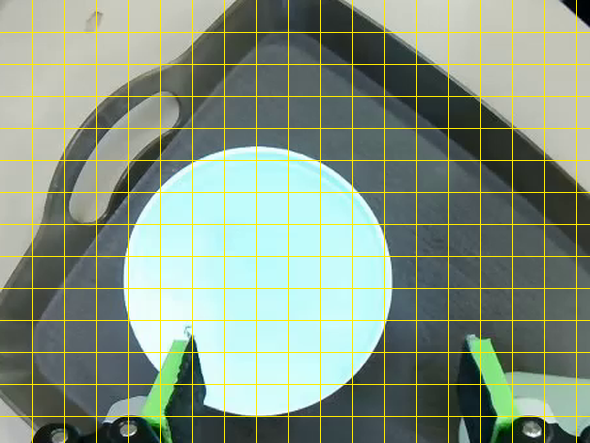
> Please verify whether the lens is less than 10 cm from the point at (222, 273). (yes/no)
no
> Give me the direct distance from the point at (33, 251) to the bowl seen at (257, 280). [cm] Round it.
12 cm
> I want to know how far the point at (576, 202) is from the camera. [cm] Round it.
25 cm
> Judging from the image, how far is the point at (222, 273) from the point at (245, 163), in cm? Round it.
5 cm
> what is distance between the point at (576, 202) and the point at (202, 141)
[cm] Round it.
22 cm
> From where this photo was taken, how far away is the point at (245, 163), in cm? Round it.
20 cm
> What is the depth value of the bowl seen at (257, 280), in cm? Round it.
19 cm
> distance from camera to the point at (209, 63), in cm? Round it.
25 cm
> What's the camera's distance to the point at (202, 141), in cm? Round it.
26 cm
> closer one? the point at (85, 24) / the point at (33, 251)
the point at (33, 251)
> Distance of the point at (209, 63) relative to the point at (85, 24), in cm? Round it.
10 cm
